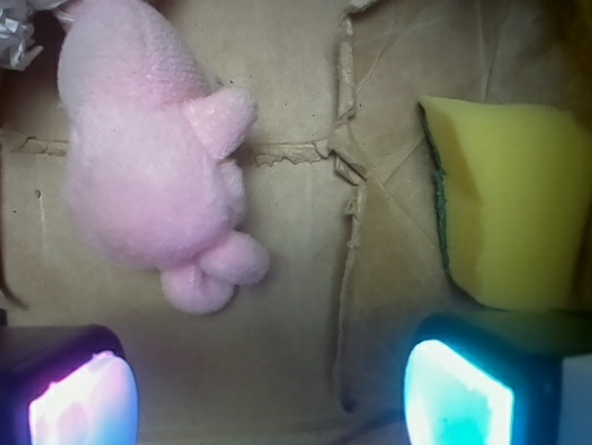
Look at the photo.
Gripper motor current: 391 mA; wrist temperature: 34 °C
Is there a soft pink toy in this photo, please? Yes, there is.
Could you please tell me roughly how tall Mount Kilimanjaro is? Mount Kilimanjaro is about 5,895 metres tall.
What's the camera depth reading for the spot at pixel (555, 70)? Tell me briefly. 4.5 in.
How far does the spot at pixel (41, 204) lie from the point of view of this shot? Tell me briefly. The camera is 4.0 in from the spot at pixel (41, 204).
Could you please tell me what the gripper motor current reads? The gripper motor current reads 391 mA.
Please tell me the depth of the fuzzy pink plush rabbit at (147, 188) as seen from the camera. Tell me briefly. Its depth is about 2.8 in.
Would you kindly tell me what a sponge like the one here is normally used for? It is normally used for washing dishes and wiping surfaces clean.
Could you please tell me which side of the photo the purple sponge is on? The sponge is yellow, on the right.
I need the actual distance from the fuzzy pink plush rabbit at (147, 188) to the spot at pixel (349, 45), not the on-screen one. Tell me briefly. Looks like 2.8 in.
